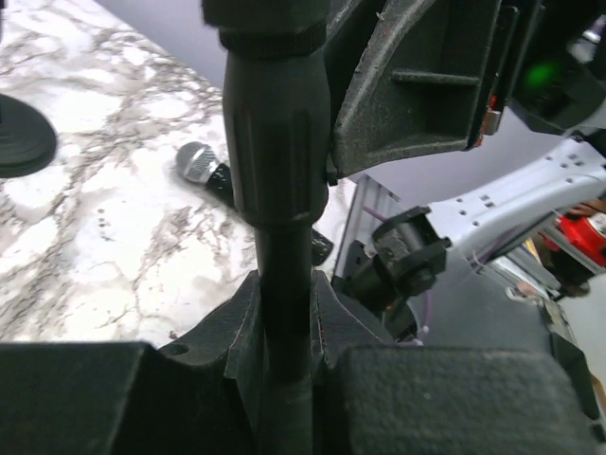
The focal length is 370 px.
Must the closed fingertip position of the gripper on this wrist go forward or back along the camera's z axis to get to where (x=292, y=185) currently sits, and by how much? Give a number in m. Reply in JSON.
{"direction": "back", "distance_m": 0.060}

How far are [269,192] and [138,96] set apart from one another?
0.539 metres

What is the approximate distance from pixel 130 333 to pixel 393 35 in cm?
32.5

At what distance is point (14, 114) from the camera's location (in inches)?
14.98

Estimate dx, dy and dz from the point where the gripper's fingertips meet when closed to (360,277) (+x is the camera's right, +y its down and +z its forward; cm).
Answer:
(7.8, 4.1, 34.1)

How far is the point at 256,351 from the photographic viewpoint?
73mm

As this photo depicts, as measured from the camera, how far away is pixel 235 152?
0.283ft

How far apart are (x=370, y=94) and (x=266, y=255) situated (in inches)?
2.13

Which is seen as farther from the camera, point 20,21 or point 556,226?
point 556,226

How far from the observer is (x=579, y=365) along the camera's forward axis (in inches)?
27.95

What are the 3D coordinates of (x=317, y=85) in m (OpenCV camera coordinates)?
(0.002, -0.032, 0.080)

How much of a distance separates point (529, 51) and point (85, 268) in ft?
1.262

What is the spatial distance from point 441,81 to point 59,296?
0.339 metres

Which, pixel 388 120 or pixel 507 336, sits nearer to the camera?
pixel 388 120

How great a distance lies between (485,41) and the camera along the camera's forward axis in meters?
0.124

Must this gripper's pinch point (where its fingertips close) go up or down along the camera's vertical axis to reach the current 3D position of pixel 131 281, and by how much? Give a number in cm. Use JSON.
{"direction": "down", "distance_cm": 2.9}

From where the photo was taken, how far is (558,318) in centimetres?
82.5

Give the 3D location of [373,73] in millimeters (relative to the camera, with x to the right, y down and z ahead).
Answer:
(19, -44, 102)

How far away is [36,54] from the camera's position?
47.9 cm

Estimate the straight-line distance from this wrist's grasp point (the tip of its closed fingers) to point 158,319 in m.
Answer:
0.249

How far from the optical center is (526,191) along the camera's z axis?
1.327 ft

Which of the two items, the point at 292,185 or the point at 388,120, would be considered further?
the point at 388,120

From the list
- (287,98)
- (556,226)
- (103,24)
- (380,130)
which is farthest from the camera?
(556,226)

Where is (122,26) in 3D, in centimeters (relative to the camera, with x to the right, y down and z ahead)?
(-31.6, -35.4, 63.1)

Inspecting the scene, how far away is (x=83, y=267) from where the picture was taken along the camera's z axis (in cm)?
34.2

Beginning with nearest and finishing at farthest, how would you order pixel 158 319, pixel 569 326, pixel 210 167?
pixel 158 319 → pixel 210 167 → pixel 569 326

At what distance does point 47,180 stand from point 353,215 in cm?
43.6
